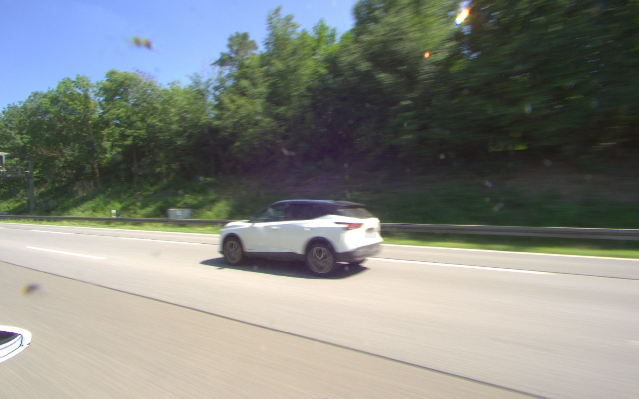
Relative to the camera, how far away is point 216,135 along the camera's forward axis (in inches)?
1186

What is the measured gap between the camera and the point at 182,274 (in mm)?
7254

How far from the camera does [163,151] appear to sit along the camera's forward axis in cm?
3749

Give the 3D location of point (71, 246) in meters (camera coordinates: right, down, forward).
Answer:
(-9.58, 1.50, 12.59)

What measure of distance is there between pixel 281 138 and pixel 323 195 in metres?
7.86

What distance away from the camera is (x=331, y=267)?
8.06 meters

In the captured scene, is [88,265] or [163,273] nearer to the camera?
[163,273]

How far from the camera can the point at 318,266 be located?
8.21m

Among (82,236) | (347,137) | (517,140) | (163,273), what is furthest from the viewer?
(347,137)

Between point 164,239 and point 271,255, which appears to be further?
point 164,239

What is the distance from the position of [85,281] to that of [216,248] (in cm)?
522

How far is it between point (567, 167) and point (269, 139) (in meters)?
21.0

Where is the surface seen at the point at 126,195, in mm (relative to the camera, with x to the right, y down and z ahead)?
(-22549, -1111, 38064)

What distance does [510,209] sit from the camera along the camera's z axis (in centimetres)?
1491

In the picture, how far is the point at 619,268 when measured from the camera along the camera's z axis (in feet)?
25.5

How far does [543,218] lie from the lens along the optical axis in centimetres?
1371

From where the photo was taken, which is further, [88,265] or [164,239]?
[164,239]

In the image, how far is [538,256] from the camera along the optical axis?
9.77 metres

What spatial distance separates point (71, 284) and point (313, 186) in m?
18.7

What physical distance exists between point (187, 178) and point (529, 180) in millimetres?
32022

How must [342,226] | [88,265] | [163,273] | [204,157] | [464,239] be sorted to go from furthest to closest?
[204,157]
[464,239]
[88,265]
[163,273]
[342,226]

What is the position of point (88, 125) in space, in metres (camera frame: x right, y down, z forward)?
(-31.12, -10.34, 43.85)

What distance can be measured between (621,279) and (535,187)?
422 inches
